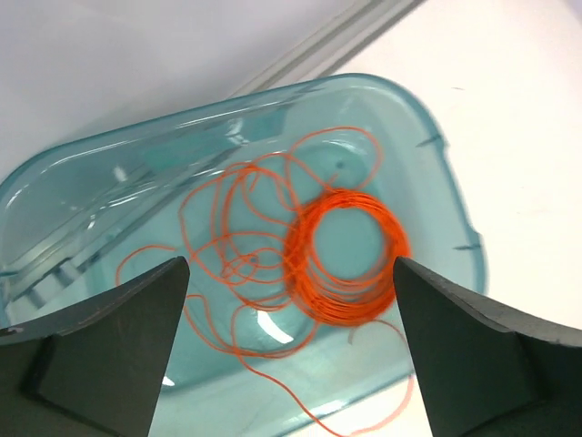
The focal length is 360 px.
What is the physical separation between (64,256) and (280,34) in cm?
30.3

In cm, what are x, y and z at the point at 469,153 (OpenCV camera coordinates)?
(20.4, -8.2, 40.9)

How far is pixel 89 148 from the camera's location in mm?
257

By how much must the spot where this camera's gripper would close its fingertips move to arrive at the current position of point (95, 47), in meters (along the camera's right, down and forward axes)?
(-0.114, -0.120, 0.057)

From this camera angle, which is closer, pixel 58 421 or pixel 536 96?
pixel 58 421

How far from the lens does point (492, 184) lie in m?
0.410

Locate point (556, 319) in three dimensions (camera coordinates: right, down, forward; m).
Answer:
(0.302, 0.109, 0.405)

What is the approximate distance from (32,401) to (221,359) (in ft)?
0.956

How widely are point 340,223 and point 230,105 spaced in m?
0.161

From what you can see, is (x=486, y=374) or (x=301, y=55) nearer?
(x=486, y=374)

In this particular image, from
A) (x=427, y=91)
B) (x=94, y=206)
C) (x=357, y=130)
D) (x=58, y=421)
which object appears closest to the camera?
(x=58, y=421)

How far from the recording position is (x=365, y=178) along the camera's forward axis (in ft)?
1.242

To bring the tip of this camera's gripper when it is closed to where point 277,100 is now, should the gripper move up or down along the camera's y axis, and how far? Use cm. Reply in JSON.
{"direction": "up", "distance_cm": 11.7}

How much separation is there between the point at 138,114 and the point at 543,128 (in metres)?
0.456

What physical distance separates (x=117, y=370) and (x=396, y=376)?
0.335 metres

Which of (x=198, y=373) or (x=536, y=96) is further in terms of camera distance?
(x=536, y=96)

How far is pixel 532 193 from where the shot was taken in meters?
0.418

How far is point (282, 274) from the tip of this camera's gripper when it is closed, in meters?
0.205

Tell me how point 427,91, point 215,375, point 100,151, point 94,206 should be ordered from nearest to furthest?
point 100,151
point 94,206
point 215,375
point 427,91

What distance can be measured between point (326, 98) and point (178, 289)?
0.229 m

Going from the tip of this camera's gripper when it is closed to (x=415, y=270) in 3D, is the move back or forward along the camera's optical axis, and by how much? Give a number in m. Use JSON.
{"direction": "back", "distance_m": 0.024}

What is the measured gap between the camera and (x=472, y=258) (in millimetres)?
305

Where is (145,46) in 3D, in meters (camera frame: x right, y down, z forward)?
(-0.099, -0.119, 0.238)

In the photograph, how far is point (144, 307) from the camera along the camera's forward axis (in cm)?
10.7

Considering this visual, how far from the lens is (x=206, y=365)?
335mm

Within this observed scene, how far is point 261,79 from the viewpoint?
0.406 meters

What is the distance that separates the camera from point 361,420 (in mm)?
354
